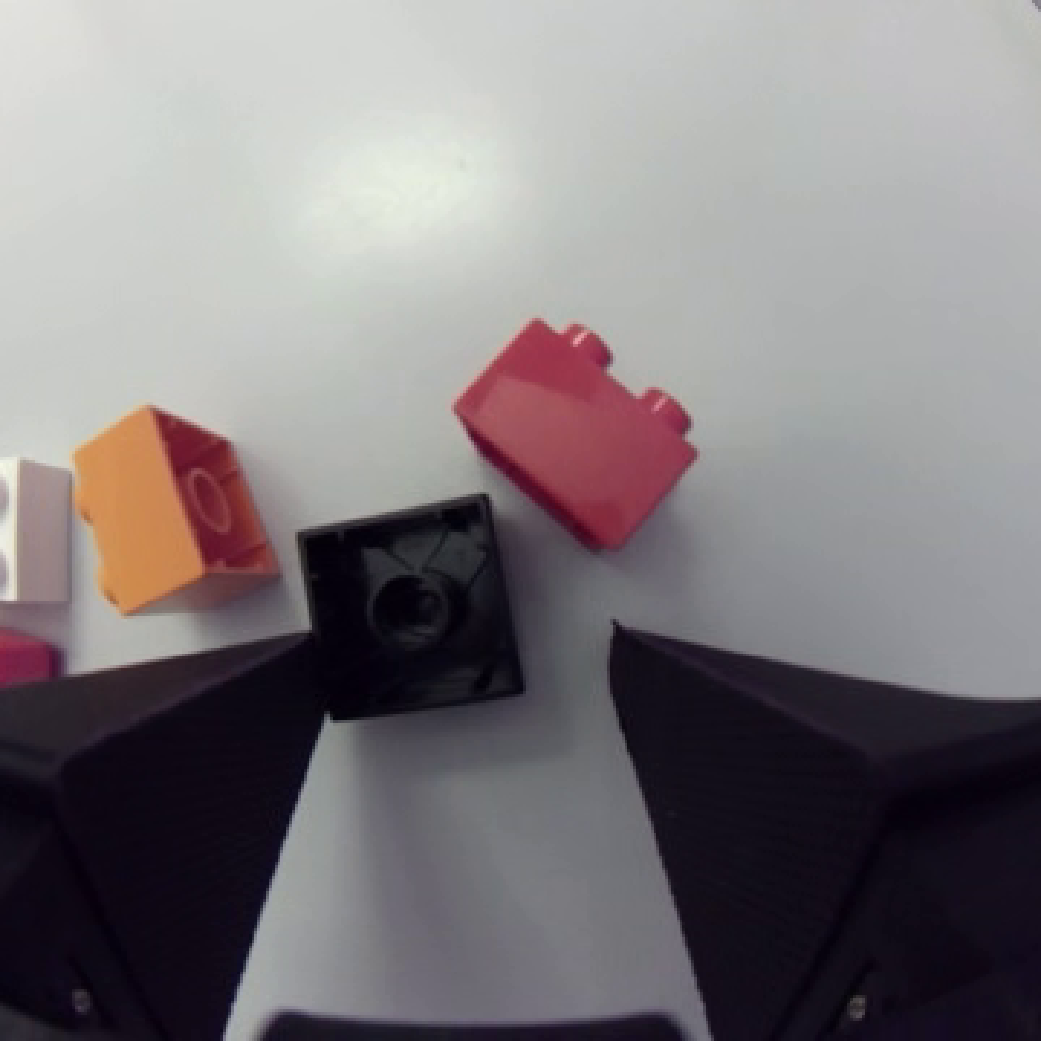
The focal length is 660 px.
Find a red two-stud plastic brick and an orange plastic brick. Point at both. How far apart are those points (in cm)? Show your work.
Red two-stud plastic brick: at (579, 435), depth ≈ 9.2 cm
Orange plastic brick: at (169, 507), depth ≈ 9.8 cm
Difference across the image ≈ 6.5 cm
Depth difference = 9.8 - 9.2 = 0.6 cm
Straight-line distance = sqrt(difference across the image^2 + depth difference^2) = sqrt(6.5^2 + 0.6^2) = 6.5 cm
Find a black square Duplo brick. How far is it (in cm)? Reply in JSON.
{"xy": [412, 579], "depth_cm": 9.7}
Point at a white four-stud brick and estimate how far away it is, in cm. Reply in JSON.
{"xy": [1, 533], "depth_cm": 11.5}
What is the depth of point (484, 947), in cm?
10.9
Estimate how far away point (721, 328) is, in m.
0.123
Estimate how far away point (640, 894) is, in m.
0.108
